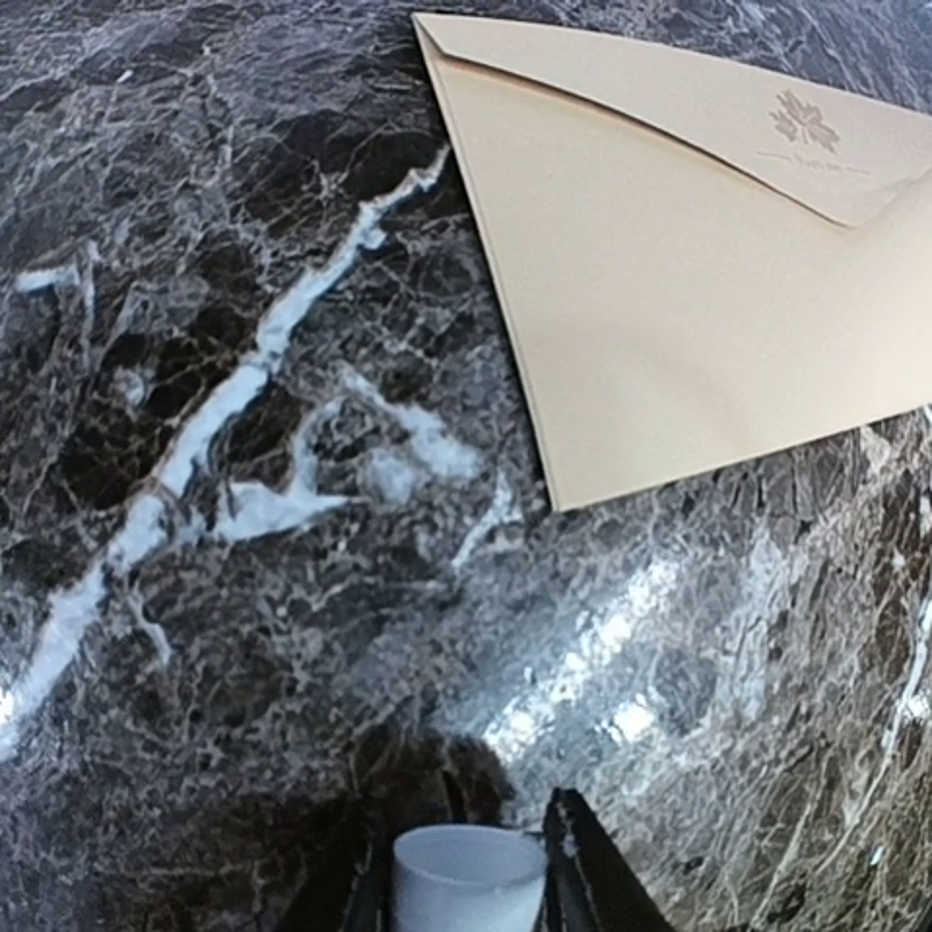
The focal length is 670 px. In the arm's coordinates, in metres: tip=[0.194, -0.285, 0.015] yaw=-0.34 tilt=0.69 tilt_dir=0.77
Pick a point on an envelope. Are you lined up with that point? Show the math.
Envelope: at (738, 261)
Going straight down, the gripper lands at: (469, 821)
Error right in the picture ≈ 0.068 m
Error up in the picture ≈ 0.107 m
Picture right, in the arm's axes = (cos(yaw), sin(yaw)) = (cos(-0.34), sin(-0.34)) = (0.943, -0.333)
Picture up, in the arm's axes = (-sin(yaw), cos(yaw)) = (0.333, 0.943)
Move = error right · picture right + error up · picture up = 0.068 · (0.943, -0.333) + 0.107 · (0.333, 0.943) = (0.100, 0.078) m
Target = tip + move = (0.194, -0.285) + (0.100, 0.078) = (0.294, -0.207) m
Distance to move = √(0.100² + 0.078²) = 0.127 m
Lined up (within 0.02 m)? 0.127 ≥ 0.02, so no
